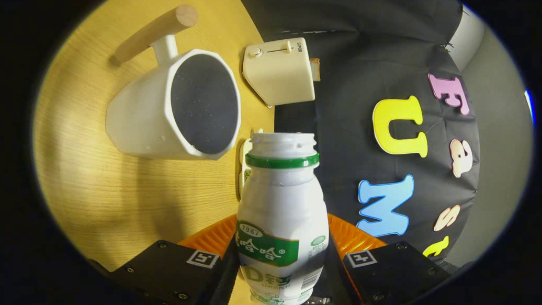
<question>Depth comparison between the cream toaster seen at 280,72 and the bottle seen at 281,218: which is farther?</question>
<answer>Probably the cream toaster.</answer>
